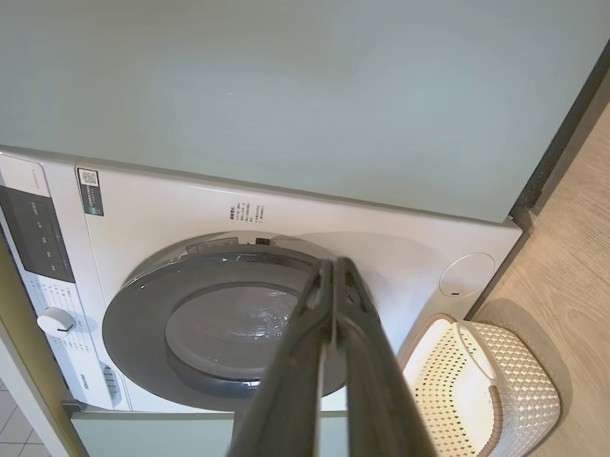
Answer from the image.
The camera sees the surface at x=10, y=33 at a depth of 12.0 inches.
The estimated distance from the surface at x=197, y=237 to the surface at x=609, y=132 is 24.5 inches.
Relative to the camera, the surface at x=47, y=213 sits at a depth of 16.5 inches.
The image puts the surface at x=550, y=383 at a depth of 16.8 inches.
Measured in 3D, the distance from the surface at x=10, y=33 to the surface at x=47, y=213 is 8.2 inches.
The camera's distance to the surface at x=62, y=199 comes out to 16.0 inches.
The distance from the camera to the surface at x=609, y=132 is 15.9 inches.
